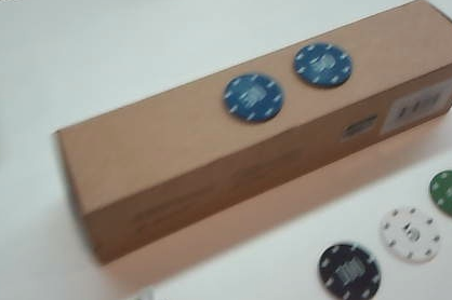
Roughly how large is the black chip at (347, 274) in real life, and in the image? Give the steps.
Real size ~ 3.9 cm
Edge pixels: (329, 293), (369, 253)
Size in the image = sqrt((369 - 329)**2 + (293 - 253)**2) = 57 px
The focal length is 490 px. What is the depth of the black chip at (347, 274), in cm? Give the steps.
Distance from the camera = focal length * real size / size in the image = 490 * 3.9 / 57 = 33.5 cm
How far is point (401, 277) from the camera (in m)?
0.32
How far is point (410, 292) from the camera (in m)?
0.31
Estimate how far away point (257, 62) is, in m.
0.34
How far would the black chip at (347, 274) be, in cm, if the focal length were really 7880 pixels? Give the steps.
Distance from the camera = focal length * real size / size in the image = 7880 * 3.9 / 57 = 539.2 cm
